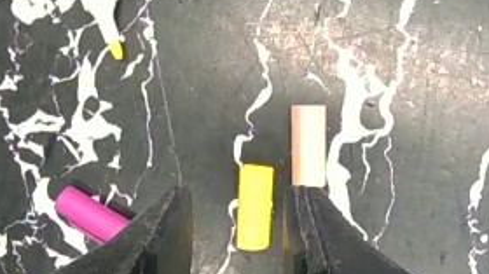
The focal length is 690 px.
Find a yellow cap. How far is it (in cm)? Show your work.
Location: (255, 177)
Edge pixels: (252, 251), (257, 165)
Size in pixels = √((257 - 252)² + (251 - 165)²) = 86 px
Real size ≈ 3.1 cm
Depth = focal length · real size / size in pixels = 690 · 3.1 / 86 = 24.9 cm
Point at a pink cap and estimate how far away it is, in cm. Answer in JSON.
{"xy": [81, 210], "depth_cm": 25.3}
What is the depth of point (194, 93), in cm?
26.0
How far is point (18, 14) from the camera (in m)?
0.262
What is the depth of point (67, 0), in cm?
26.1
